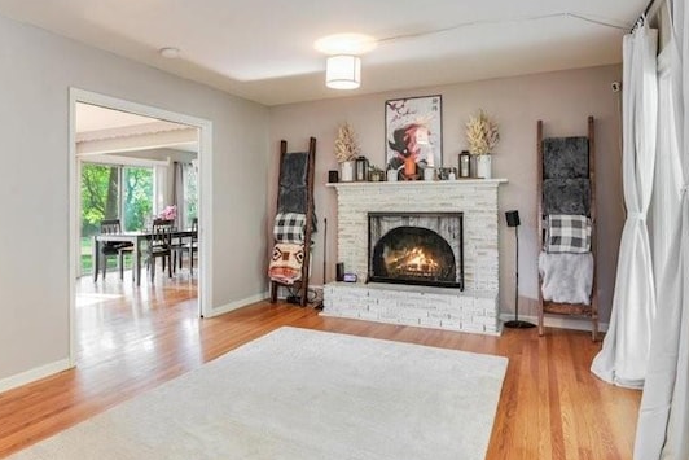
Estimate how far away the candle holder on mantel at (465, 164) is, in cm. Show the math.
Edges: (464, 150), (464, 178)
Physical size ≈ 29.7 cm
Size in the image = 178 − 150 = 28 px
Focal length ≈ 460 px
Depth = focal length × physical size ÷ size in the image = 460 × 29.7 ÷ 28 = 487.9 cm
